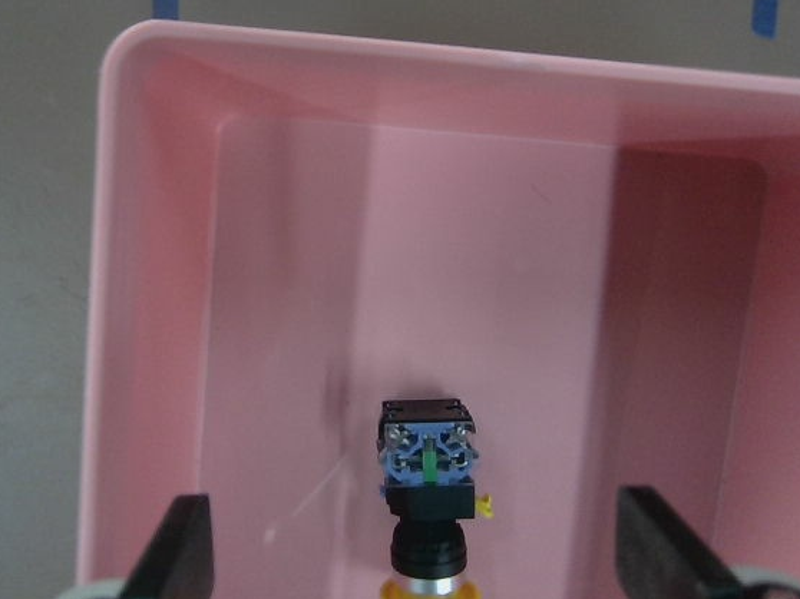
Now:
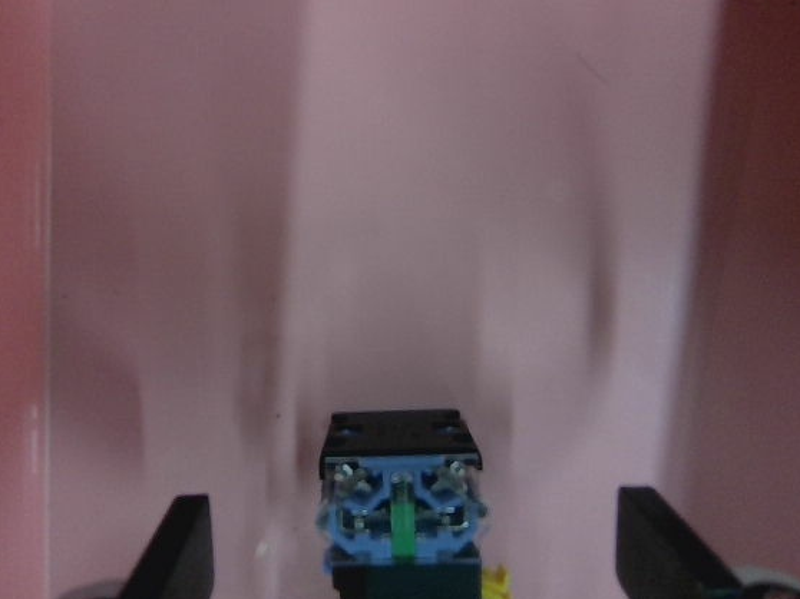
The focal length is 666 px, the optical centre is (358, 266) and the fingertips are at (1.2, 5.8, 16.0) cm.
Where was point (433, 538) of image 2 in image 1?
[447, 471]
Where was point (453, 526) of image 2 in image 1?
[458, 464]
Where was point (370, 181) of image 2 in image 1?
[407, 260]
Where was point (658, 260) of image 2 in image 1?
[581, 309]
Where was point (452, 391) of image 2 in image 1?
[455, 390]
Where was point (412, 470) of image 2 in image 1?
[435, 431]
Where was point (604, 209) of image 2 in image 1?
[548, 279]
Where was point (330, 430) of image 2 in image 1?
[382, 410]
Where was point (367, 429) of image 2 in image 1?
[406, 408]
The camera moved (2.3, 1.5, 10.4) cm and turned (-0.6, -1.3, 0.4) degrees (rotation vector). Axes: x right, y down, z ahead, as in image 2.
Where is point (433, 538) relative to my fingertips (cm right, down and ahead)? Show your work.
Same point in image 1: (447, 471)
Lens distortion: small
Without the rotation = (447, 471) rotated by (0.6, 1.3, -0.4) degrees = (464, 463)
Disparity in y = 463 - 538 = -75 px
Pixels from centre = 463 - 266 = 197 px
Depth = (focal length * move down - pixels from centre * move ahead) / disparity = (666 * 1.5 - 197 * 10.4) / (-75) = (999 - 2048.8) / (-75) = -1049.8 / (-75) = 14.0 cm
Right of the camera = (x - centre x) * depth / focal length = (433 - 358) * 14.0 / 666 = 1.6 cm
Down from the camera = (y - centre y) * depth / focal length = (538 - 266) * 14.0 / 666 = 5.7 cm
From the fingertips = (right, down, depth) - fingertips = (1.6, 5.7, 14.0) - (1.2, 5.8, 16.0) = (0.4, -0.1, -2.0) cm
Between the fingers? yes
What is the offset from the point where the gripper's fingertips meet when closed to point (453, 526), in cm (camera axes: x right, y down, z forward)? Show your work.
Same point in image 1: (458, 464)
Lens distortion: small
Without the rotation = (458, 464) rotated by (0.6, 1.3, -0.4) degrees = (475, 456)
Disparity in y = 456 - 526 = -70 px
Pixels from centre = 456 - 266 = 190 px
Depth = (focal length * move down - pixels from centre * move ahead) / disparity = (666 * 1.5 - 190 * 10.4) / (-70) = (999 - 1976) / (-70) = -977 / (-70) = 14.0 cm
Right of the camera = (x - centre x) * depth / focal length = (453 - 358) * 14.0 / 666 = 2.0 cm
Down from the camera = (y - centre y) * depth / focal length = (526 - 266) * 14.0 / 666 = 5.5 cm
From the fingertips = (right, down, depth) - fingertips = (2.0, 5.5, 14.0) - (1.2, 5.8, 16.0) = (0.8, -0.3, -2.0) cm
Between the fingers? yes
